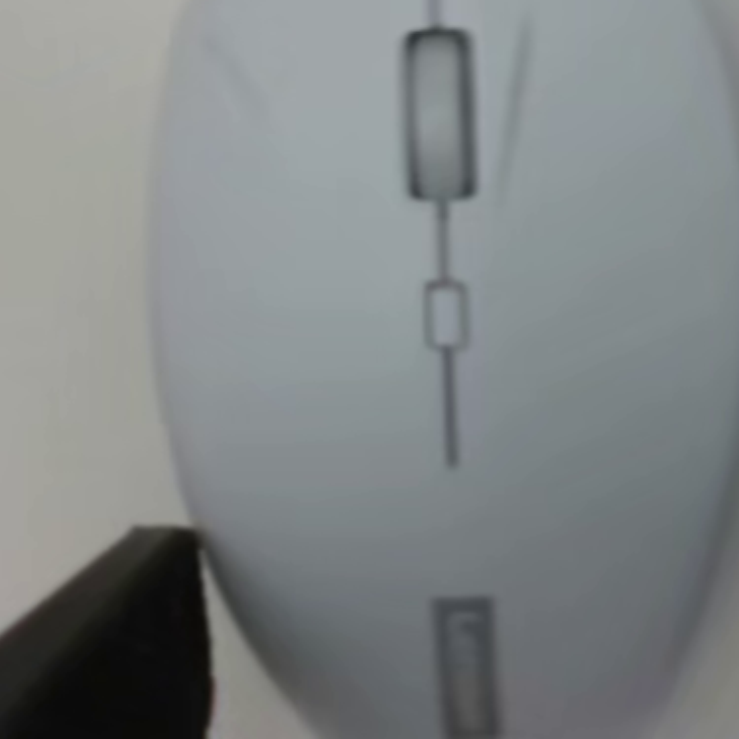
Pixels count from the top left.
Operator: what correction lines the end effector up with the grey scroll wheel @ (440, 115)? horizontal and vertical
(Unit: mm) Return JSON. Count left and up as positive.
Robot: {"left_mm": 14, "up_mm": 46}
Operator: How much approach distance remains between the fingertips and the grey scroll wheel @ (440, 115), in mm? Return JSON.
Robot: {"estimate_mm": 8}
